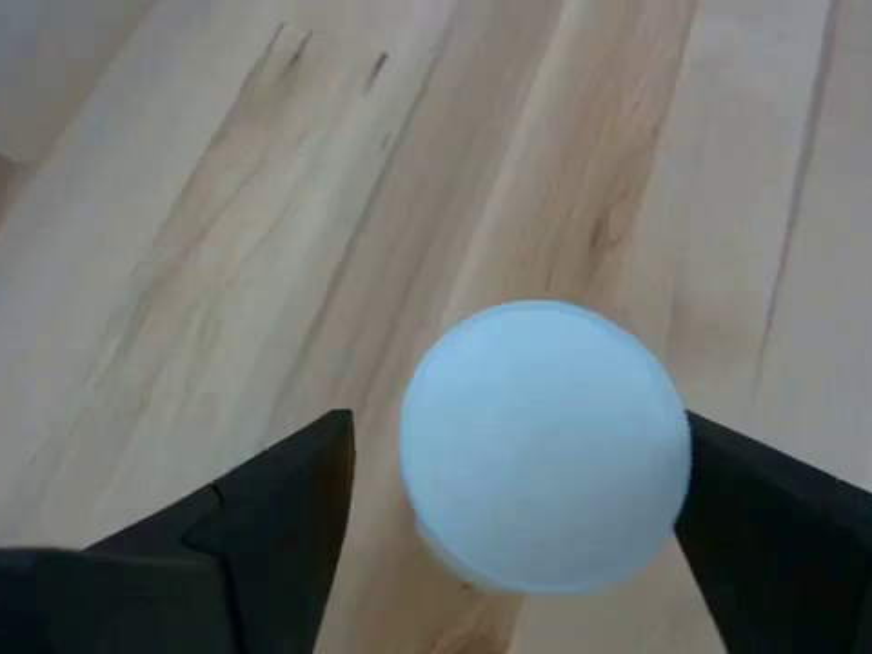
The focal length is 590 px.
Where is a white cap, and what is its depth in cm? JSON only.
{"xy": [544, 445], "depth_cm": 8.9}
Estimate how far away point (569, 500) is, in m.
0.087
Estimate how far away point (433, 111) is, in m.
0.189
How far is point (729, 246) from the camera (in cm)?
17.7
